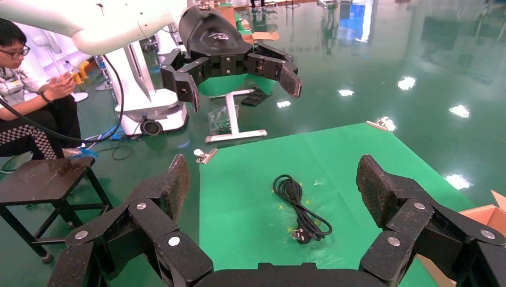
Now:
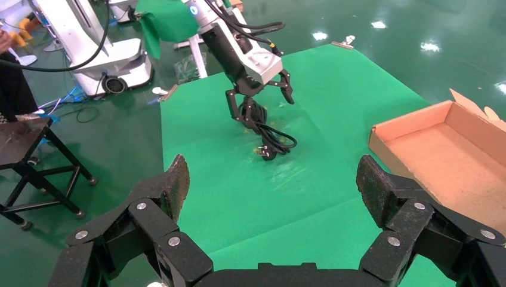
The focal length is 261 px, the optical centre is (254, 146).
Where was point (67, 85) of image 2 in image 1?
[109, 122]
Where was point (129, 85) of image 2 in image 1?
[164, 128]
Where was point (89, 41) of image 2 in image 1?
[137, 87]
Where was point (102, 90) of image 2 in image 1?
[140, 131]
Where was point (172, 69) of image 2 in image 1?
[205, 117]
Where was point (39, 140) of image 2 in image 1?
[80, 179]
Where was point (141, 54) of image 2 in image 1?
[180, 103]
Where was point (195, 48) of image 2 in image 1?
[230, 103]
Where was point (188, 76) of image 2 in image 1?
[219, 126]
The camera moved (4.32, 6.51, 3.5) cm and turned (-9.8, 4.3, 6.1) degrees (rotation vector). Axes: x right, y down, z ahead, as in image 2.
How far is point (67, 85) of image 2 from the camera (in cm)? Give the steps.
Match in image 1: (109, 122)
Lens distortion: small
With the camera's turn undone = (109, 122) rotated by (9.8, -4.3, -6.1) degrees = (73, 92)
Parallax in y = 92 - 85 = 7 px, too small to triangulate
Depth ≈ 244.8 cm
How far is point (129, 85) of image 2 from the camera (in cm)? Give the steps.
Match in image 1: (164, 128)
Lens distortion: small
With the camera's turn undone = (164, 128) rotated by (9.8, -4.3, -6.1) degrees = (135, 92)
Parallax in y = 92 - 85 = 7 px, too small to triangulate
Depth ≈ 223.8 cm
